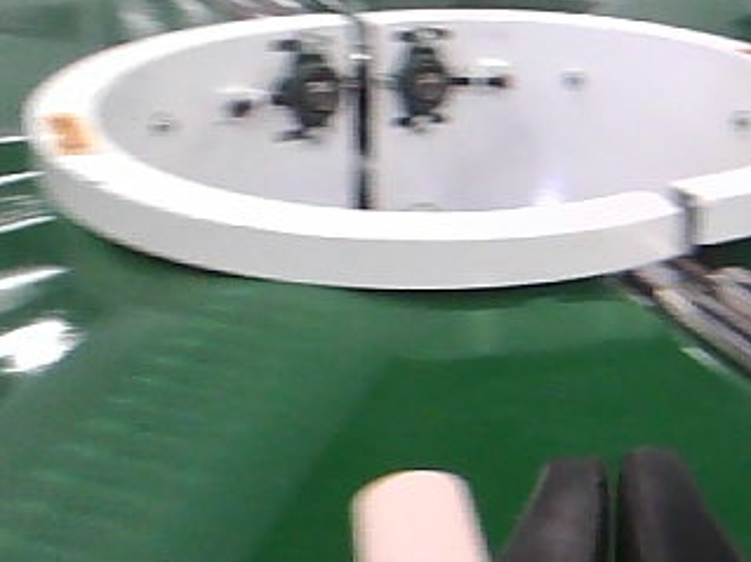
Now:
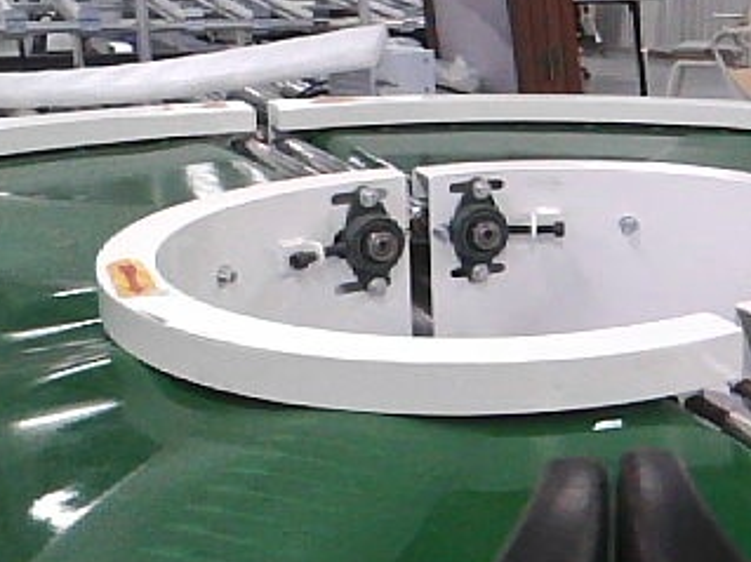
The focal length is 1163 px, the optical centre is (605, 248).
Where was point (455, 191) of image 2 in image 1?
[398, 40]
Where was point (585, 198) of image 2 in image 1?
[530, 52]
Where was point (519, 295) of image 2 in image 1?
[460, 145]
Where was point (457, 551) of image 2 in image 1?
[391, 427]
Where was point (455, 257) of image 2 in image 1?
[398, 106]
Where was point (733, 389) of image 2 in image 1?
[666, 264]
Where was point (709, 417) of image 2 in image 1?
[642, 293]
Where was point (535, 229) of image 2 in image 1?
[479, 81]
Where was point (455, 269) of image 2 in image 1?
[397, 117]
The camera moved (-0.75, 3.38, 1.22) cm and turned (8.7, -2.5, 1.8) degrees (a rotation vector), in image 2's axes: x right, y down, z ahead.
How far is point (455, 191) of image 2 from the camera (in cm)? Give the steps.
Same point in image 1: (398, 40)
Lens distortion: small
Corrected for the turn = (398, 40) rotated by (-8.7, 2.5, -1.8) degrees = (449, 225)
Shift in y = 225 - 191 = 34 px
Pixels from centre = 225 - 248 = -23 px
Depth = (focal length * move down - pixels from centre * move ahead) / shift = (1163 * 3.38 - (-23) * 1.22) / 34 = (3930.94 - (-28.06)) / 34 = 3959 / 34 = 116.4 cm
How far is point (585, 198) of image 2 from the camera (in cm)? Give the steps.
Same point in image 1: (530, 52)
Lens distortion: small
Corrected for the turn = (530, 52) rotated by (-8.7, 2.5, -1.8) degrees = (578, 232)
Shift in y = 232 - 198 = 34 px
Pixels from centre = 232 - 248 = -16 px
Depth = (focal length * move down - pixels from centre * move ahead) / shift = (1163 * 3.38 - (-16) * 1.22) / 34 = (3930.94 - (-19.52)) / 34 = 3950.46 / 34 = 116.2 cm
